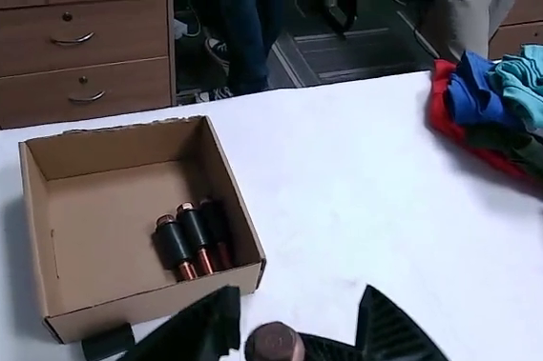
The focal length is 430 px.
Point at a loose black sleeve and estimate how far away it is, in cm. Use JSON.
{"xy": [106, 344], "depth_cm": 29.9}
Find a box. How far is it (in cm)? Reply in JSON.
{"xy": [48, 237], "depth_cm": 33.8}
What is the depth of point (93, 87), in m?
1.251
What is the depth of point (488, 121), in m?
0.445
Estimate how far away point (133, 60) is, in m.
1.225
